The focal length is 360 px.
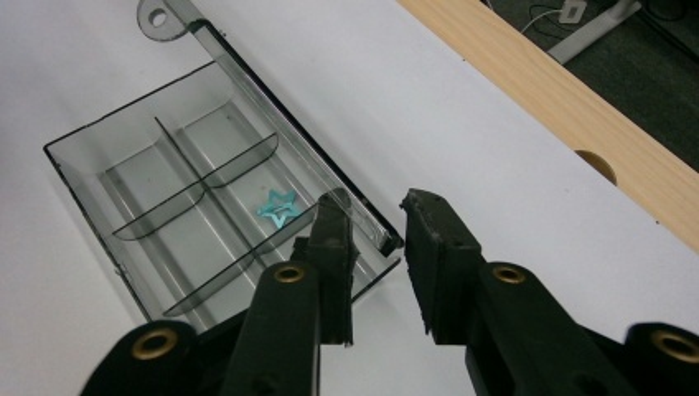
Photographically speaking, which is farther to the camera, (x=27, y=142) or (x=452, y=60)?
(x=452, y=60)

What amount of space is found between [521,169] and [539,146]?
3.0 centimetres

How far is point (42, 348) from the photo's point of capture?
20.7cm

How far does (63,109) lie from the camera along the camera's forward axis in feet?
0.879

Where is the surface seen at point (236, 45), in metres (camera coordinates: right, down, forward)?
(-0.097, -0.131, 0.307)

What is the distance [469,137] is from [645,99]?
1318 millimetres

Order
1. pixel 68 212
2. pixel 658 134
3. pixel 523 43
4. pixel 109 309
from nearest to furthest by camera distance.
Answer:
pixel 109 309 → pixel 68 212 → pixel 523 43 → pixel 658 134

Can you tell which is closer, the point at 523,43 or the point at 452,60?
the point at 452,60

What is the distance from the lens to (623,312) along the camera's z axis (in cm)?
24.6

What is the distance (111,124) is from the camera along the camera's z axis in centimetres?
22.6

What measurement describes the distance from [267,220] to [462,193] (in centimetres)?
14.5

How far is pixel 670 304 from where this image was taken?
0.250m

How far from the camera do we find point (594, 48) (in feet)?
4.175

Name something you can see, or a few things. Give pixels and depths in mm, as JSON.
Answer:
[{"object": "star", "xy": [277, 205], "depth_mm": 251}]

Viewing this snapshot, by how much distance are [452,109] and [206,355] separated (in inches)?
11.07

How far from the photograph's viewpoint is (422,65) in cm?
31.7

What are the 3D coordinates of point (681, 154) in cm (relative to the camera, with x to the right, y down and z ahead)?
(105.7, -13.6, 113.0)

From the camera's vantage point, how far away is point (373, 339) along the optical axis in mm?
226
